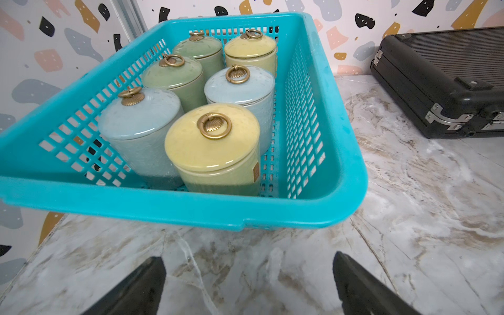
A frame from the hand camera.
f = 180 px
If the gripper moves 30 cm forward, will its fingertips undershoot the black case at pixel [440, 71]? (Y/N)
Answer:
N
In the camera view, which way is the yellow canister at pixel [212, 138] from the turquoise basket at pixel [63, 172]: left or right?
Answer:
right
which direction does the turquoise basket at pixel [63, 172] need to be dragged to reach the black case at pixel [440, 71], right or left?
Answer:
right
Would moving the gripper to the right take it toward the pale blue canister at pixel [137, 119]? (Y/N)
Answer:
N
gripper goes 3 cm forward, fingertips short of the yellow canister at pixel [212, 138]? (Y/N)
Answer:
Y
If the robot picked up the black case at pixel [440, 71] and carried it over to the pale blue canister at pixel [137, 119], would it move up or down in the image?
Answer:
down
The turquoise basket at pixel [63, 172] stays where it is. Does the pale blue canister at pixel [137, 119] need to move up or down in the image to get there?
Answer:
down
